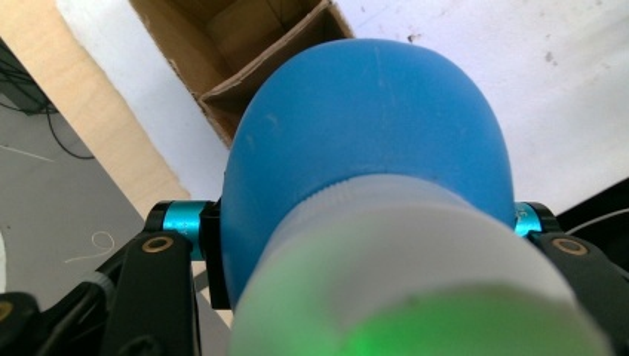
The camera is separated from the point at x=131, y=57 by 36 centimetres.
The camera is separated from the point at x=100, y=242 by 116 centimetres.
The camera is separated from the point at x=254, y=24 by 34 centimetres.
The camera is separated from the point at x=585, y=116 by 34 centimetres.
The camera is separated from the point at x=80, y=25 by 36 centimetres.
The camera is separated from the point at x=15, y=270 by 121 centimetres.
